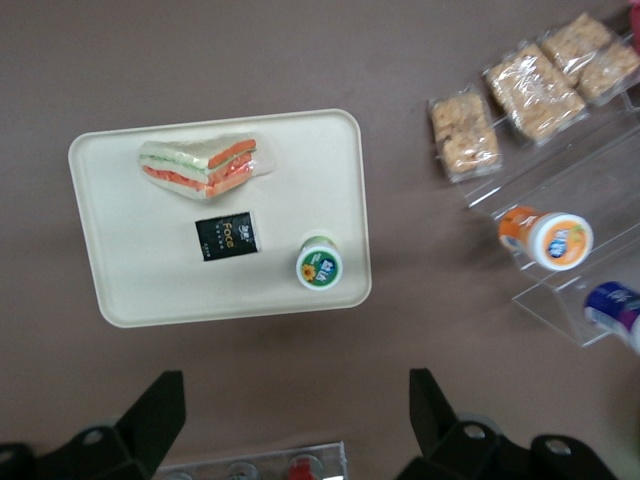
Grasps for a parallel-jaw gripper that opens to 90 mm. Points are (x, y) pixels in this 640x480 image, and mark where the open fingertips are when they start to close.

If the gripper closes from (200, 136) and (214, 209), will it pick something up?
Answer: Yes

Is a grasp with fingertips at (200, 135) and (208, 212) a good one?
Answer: Yes

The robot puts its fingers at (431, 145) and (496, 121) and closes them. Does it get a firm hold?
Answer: Yes

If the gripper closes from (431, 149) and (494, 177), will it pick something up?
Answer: Yes

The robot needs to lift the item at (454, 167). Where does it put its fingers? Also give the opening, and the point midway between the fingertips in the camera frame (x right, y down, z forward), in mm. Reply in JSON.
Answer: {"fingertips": [[432, 151], [497, 127]], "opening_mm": 86, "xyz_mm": [176, -127, 481]}

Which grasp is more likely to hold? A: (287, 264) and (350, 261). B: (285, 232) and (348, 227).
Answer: A

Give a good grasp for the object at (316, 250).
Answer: [[290, 262], [348, 262]]

